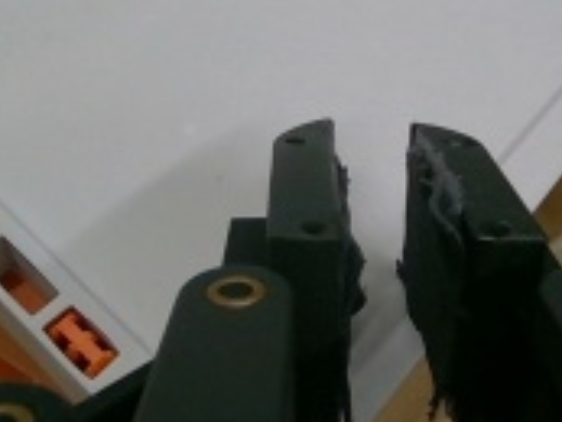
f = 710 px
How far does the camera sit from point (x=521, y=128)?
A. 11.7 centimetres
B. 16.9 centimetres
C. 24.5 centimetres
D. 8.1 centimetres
A
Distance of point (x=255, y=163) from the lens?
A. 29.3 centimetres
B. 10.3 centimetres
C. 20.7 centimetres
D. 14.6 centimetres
B
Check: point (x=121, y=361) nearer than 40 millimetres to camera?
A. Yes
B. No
B
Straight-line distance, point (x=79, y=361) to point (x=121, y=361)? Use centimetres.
0.6 centimetres.
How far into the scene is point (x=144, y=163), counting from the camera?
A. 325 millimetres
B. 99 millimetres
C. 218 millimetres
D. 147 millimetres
B
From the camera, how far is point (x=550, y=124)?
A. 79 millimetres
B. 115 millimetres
B
